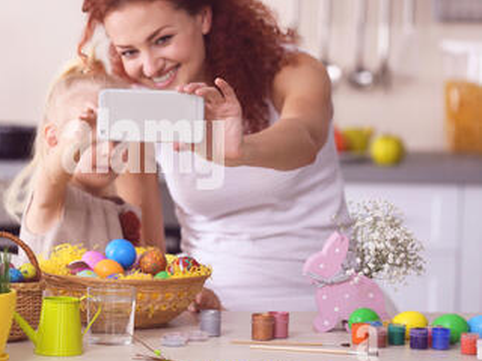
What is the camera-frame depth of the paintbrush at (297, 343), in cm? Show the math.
Edge pixels: (230, 342), (350, 344)
Actual size parallel to the image plane ~ 17.1 cm
Size in the image = sqrt((350 - 230)**2 + (344 - 342)**2) = 120 px
Focal length ~ 1650 px
Distance from the camera = focal length * actual size / size in the image = 1650 * 17.1 / 120 = 235.1 cm
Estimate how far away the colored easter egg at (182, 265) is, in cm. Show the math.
Edge pixels: (167, 267), (200, 265)
Actual size parallel to the image plane ~ 4.8 cm
Size in the image = sqrt((200 - 167)**2 + (267 - 265)**2) = 33 px
Distance from the camera = focal length * actual size / size in the image = 1650 * 4.8 / 33 = 240.0 cm
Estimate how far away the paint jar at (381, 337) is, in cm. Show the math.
Edge pixels: (380, 323), (383, 348)
Actual size parallel to the image plane ~ 3.5 cm
Size in the image = sqrt((383 - 380)**2 + (348 - 323)**2) = 25 px
Distance from the camera = focal length * actual size / size in the image = 1650 * 3.5 / 25 = 231.0 cm
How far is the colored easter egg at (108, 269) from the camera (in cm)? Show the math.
Edge pixels: (93, 271), (120, 265)
Actual size parallel to the image plane ~ 4.0 cm
Size in the image = sqrt((120 - 93)**2 + (271 - 265)**2) = 28 px
Distance from the camera = focal length * actual size / size in the image = 1650 * 4.0 / 28 = 235.7 cm
